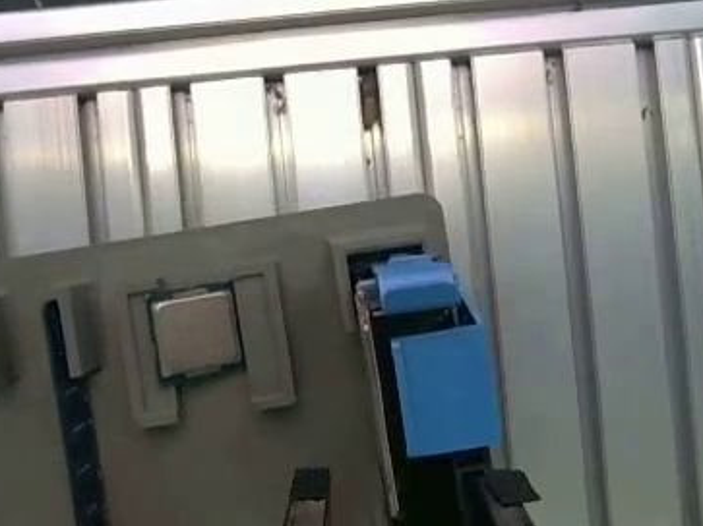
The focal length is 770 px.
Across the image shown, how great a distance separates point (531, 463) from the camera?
1.087 ft

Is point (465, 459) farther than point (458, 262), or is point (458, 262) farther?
point (458, 262)

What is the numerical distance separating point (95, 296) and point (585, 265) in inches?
8.07

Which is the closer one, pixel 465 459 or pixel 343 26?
pixel 465 459

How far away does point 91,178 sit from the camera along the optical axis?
327 millimetres

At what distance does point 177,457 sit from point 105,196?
113 mm

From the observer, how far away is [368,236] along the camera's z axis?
302 mm

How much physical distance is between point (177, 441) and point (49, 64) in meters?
0.167

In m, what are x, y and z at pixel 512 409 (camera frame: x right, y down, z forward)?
(0.068, 0.062, 0.330)

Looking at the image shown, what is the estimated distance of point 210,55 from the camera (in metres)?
0.322

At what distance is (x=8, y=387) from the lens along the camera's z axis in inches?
12.56

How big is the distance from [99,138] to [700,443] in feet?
0.945

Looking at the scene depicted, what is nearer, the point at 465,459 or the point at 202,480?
the point at 465,459

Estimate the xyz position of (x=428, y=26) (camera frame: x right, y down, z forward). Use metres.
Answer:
(0.033, -0.102, 0.323)

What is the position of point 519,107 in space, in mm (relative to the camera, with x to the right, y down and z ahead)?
(72, -67, 325)

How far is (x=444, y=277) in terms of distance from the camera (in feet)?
0.539

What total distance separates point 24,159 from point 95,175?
30 mm

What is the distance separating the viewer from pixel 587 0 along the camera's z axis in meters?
0.324

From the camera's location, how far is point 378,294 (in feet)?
0.566

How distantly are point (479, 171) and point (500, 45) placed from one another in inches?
2.15

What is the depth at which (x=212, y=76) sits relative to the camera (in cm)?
32.3
